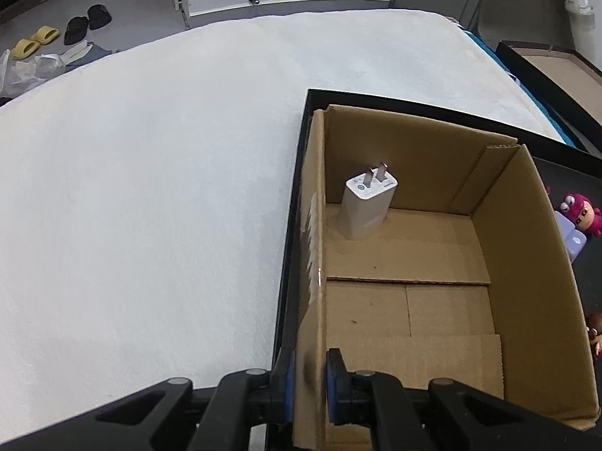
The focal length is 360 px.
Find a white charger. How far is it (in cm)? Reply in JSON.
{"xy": [364, 201], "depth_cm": 22.3}
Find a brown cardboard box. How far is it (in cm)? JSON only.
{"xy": [530, 259], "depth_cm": 20.0}
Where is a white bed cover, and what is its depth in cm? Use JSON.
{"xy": [123, 192], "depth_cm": 27.5}
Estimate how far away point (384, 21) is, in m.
0.435
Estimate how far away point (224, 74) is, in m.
0.349
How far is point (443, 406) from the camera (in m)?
0.080
